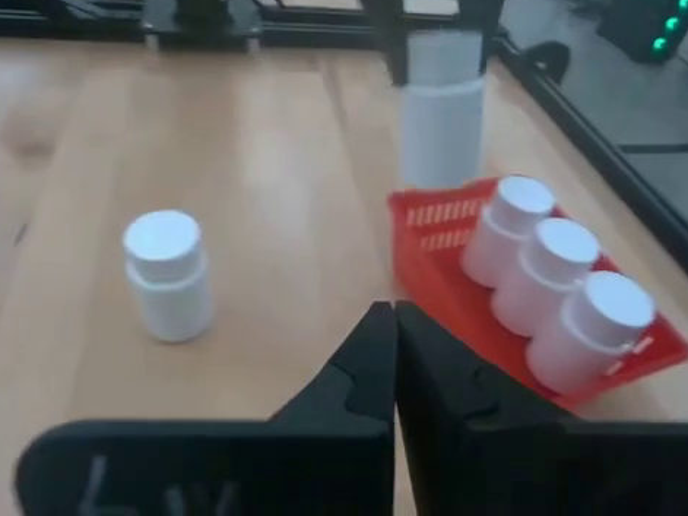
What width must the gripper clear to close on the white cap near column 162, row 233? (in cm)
I'd estimate 3.5 centimeters.
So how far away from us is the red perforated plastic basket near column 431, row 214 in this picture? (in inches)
12.7 inches or so.
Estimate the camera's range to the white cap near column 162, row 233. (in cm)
Close to 23.5 centimeters.
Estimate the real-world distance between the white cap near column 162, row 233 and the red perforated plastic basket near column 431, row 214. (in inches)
About 6.9 inches apart.
